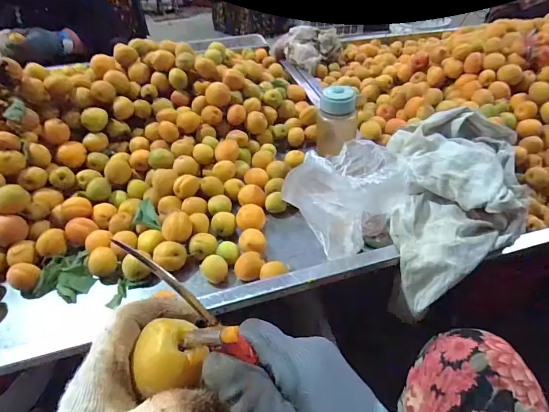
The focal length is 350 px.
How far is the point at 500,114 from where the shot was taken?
2.370 feet

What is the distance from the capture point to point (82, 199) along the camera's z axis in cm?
67.9

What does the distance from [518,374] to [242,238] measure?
41.4 cm

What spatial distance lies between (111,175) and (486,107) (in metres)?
0.794

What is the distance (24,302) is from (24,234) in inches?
4.85

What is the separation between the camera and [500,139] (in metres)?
0.629

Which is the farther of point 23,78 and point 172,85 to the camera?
point 172,85

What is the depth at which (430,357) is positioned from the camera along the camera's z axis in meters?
0.415

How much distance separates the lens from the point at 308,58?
110.6 centimetres

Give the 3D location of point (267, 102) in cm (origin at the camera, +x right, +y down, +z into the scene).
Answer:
(-1.7, -25.9, 87.9)

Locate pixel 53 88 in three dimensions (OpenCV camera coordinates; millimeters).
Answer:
(-448, -240, 749)

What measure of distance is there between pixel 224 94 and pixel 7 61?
404 millimetres

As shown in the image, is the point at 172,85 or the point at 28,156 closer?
the point at 28,156

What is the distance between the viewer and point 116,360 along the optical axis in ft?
0.689

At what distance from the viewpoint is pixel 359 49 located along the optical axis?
125.5cm

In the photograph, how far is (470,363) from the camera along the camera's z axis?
0.376m

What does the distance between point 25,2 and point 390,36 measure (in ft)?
4.344

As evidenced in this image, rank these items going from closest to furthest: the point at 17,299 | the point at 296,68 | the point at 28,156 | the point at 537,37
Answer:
1. the point at 17,299
2. the point at 28,156
3. the point at 537,37
4. the point at 296,68

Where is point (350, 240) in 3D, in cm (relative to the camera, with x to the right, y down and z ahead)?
(12.2, 5.4, 55.0)

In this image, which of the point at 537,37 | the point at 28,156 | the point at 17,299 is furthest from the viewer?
the point at 537,37

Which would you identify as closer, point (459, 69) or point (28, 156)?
point (28, 156)

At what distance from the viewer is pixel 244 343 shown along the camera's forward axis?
0.679 feet

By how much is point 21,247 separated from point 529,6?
2.425 m
